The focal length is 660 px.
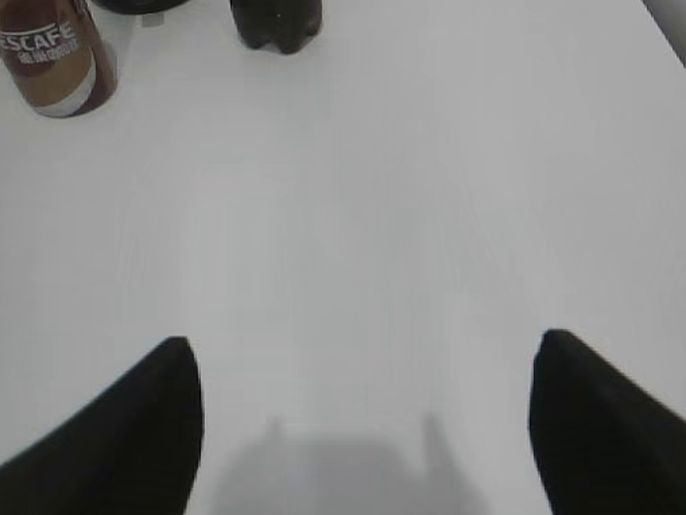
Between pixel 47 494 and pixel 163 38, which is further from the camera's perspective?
pixel 163 38

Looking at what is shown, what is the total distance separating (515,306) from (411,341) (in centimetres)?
5.1

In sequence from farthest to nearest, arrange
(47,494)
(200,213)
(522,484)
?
(200,213), (522,484), (47,494)

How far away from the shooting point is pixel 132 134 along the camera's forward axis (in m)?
0.384

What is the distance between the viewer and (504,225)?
12.86 inches

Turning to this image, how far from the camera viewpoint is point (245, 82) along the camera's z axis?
16.04 inches

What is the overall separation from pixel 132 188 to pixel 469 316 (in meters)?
0.190

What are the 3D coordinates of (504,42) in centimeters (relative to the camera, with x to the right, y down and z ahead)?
(10.4, -13.8, 41.8)

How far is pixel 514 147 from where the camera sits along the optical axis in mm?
360

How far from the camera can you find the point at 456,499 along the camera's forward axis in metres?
0.248

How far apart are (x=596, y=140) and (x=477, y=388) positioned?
0.168 meters

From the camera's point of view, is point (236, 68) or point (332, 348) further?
point (236, 68)

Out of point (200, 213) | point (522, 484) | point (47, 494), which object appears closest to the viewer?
point (47, 494)

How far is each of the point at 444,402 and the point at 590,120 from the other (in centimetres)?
19.5

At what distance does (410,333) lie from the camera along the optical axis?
29.2 centimetres

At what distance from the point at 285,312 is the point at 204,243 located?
0.059 m

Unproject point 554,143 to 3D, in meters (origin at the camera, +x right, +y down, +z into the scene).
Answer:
(0.117, -0.063, 0.360)

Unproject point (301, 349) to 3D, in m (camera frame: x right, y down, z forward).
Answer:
(-0.018, 0.040, 0.291)

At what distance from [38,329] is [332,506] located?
6.15 inches

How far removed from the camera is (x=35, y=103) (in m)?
0.381

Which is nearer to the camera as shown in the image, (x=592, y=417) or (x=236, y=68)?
(x=592, y=417)

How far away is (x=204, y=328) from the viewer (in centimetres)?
30.1

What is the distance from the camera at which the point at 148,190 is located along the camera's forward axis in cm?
35.6
